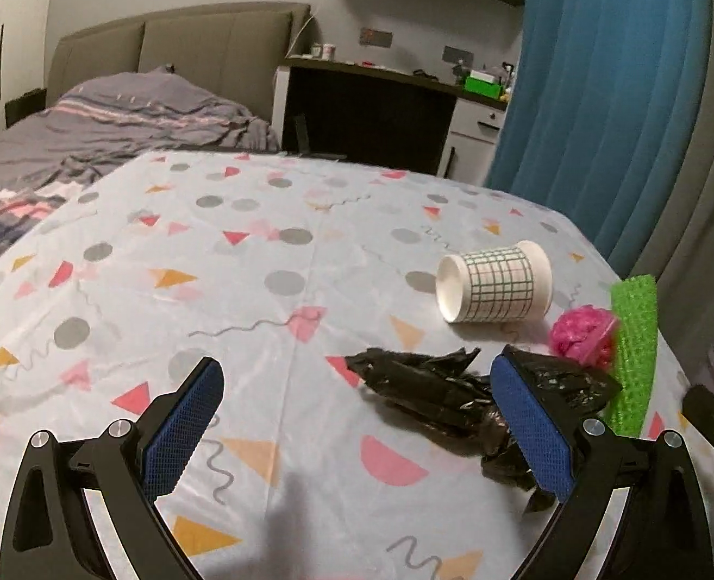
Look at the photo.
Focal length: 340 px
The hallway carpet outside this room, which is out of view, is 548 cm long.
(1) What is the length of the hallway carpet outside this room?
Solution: The hallway carpet is 548 cm long.
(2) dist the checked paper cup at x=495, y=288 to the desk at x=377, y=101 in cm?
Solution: 132.8 cm
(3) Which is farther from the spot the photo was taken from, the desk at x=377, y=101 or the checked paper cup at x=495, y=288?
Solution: The desk
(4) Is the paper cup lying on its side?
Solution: Yes, it is.
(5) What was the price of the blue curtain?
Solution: The photo cannot show that.
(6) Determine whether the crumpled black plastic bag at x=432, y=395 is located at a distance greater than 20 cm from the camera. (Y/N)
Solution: N
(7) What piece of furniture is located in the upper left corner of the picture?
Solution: A bed
